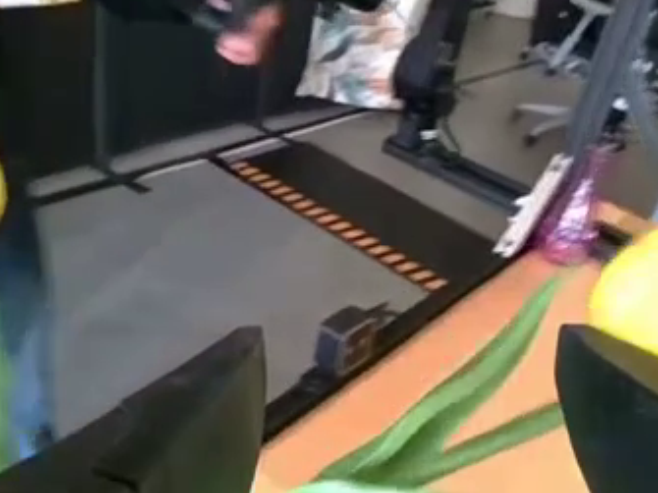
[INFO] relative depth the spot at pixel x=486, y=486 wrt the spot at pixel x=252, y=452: 389 mm
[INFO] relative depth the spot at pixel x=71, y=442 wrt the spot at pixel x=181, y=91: -2545 mm
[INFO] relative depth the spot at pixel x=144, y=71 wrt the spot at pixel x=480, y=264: 1660 mm
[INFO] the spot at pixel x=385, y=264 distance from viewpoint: 2255 mm
